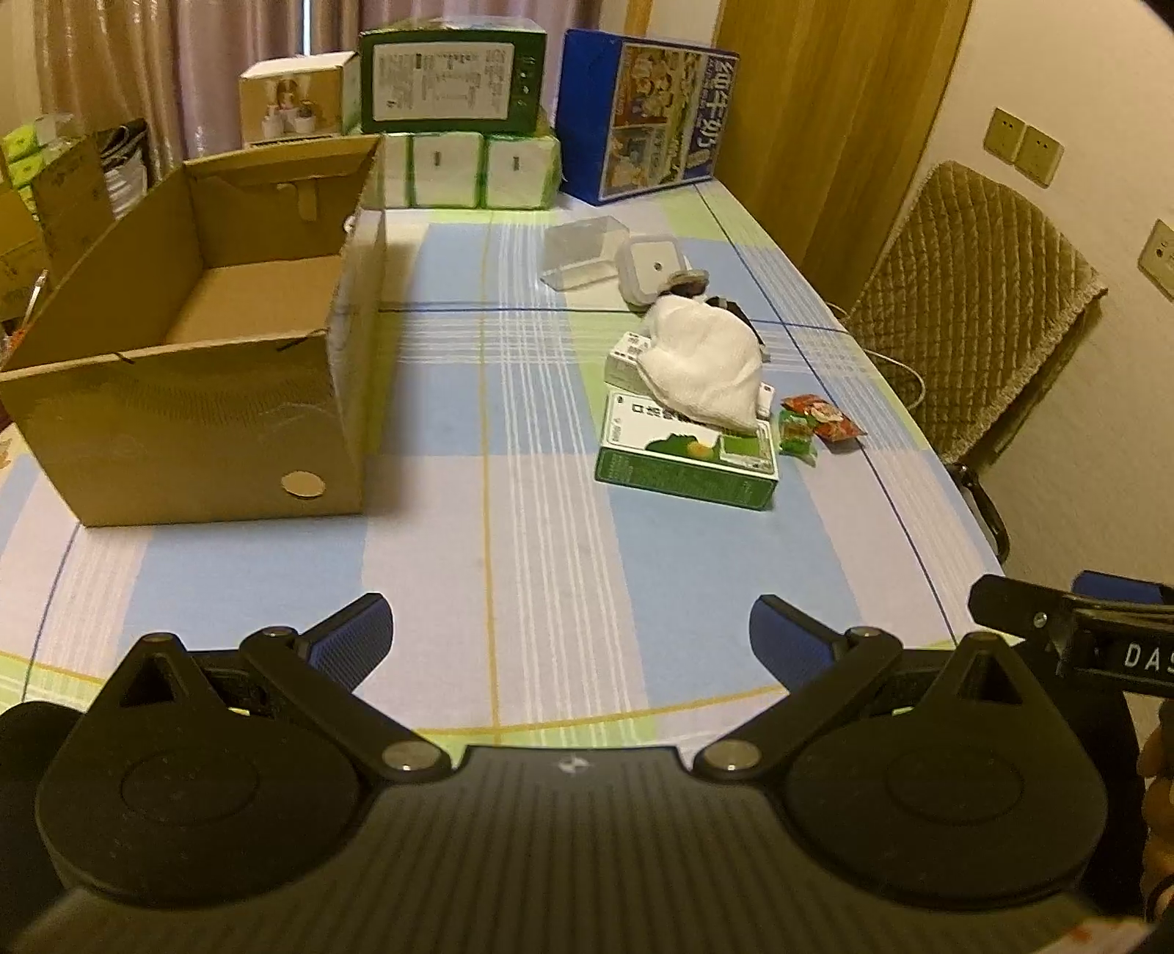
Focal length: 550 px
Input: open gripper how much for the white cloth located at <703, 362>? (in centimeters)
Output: 7.8cm
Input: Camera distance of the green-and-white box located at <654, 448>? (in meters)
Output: 0.333m
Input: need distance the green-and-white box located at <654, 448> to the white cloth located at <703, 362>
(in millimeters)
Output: 68mm
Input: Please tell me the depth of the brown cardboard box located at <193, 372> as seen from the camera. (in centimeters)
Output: 20.4cm
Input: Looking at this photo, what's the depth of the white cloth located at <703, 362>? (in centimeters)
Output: 34.6cm
